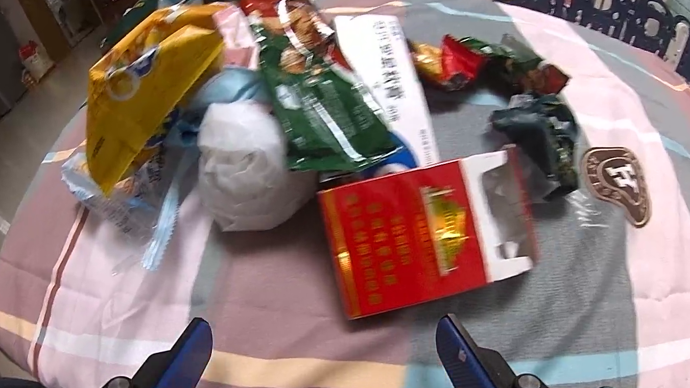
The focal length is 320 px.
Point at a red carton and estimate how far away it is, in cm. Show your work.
Pixel: (406, 235)
Endpoints: (415, 167), (447, 296)
Size in the image = √((447 - 415)² + (296 - 167)²) = 133 px
Real size ≈ 5.6 cm
Distance from the camera = focal length · real size / size in the image = 320 · 5.6 / 133 = 13.5 cm
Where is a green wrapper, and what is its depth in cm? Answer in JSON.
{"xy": [319, 108], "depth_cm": 13.6}
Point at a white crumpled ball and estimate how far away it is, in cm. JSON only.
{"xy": [248, 169], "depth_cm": 13.4}
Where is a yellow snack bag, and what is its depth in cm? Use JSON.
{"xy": [142, 98], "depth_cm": 13.2}
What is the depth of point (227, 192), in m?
0.143
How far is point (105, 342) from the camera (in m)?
0.145
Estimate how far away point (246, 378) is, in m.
0.132
